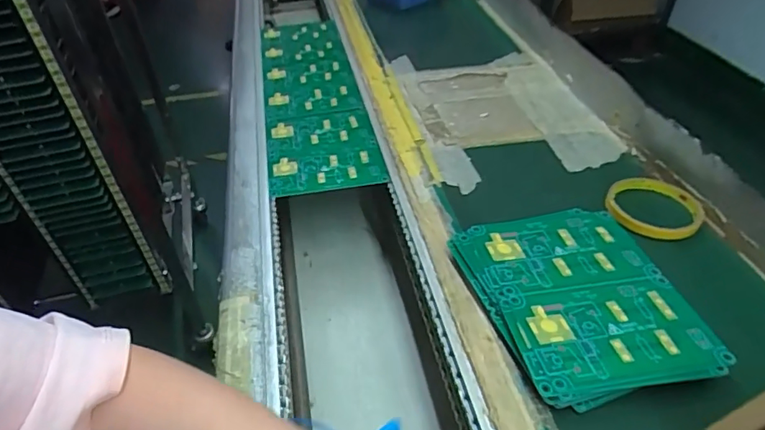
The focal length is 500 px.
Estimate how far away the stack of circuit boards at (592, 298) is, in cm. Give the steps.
Endpoints: (449, 240), (734, 361)
True size ≈ 25.1 cm
Size in the image = √((734 - 449)² + (361 - 240)²) = 310 px
Distance from the camera = focal length · true size / size in the image = 500 · 25.1 / 310 = 40.5 cm
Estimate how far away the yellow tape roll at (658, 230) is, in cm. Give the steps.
Endpoints: (607, 192), (701, 226)
True size ≈ 9.9 cm
Size in the image = √((701 - 607)² + (226 - 192)²) = 100 px
Distance from the camera = focal length · true size / size in the image = 500 · 9.9 / 100 = 49.5 cm
